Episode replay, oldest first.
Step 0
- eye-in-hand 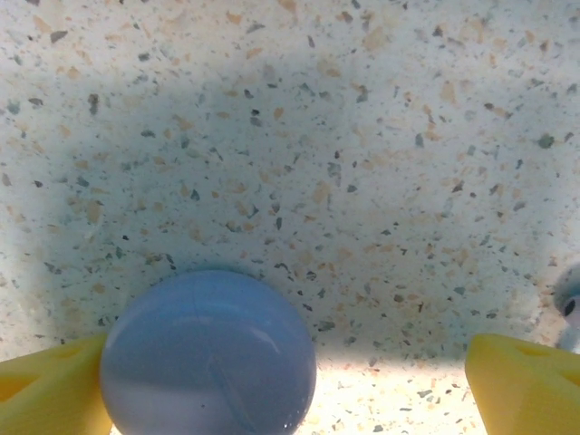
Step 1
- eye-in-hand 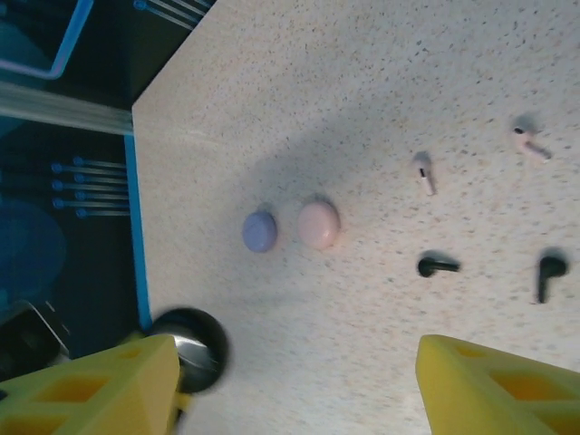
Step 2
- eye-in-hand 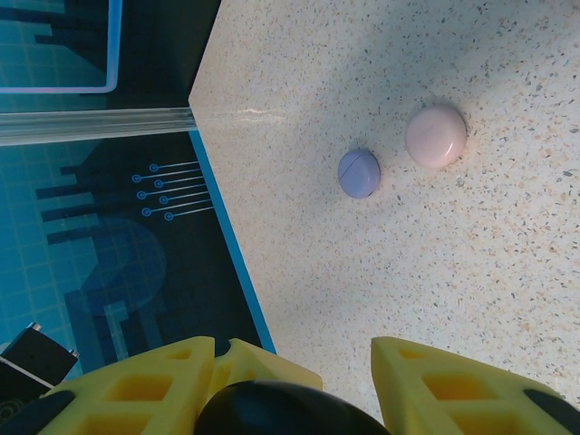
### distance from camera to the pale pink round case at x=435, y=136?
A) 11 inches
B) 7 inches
A

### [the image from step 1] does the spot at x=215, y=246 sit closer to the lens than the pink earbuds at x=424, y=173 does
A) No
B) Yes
A

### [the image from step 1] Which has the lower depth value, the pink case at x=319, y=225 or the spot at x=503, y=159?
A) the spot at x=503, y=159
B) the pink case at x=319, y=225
A

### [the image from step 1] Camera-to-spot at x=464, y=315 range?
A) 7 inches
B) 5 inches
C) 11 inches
C

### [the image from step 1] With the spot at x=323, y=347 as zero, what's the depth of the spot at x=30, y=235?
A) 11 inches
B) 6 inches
A

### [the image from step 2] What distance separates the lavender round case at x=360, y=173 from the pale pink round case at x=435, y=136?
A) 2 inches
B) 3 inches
B

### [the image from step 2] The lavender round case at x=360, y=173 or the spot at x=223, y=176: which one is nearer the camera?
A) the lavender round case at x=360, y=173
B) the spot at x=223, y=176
A

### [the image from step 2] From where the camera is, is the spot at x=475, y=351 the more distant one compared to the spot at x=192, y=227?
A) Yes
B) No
B

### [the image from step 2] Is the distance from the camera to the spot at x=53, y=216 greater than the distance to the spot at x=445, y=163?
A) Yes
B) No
A

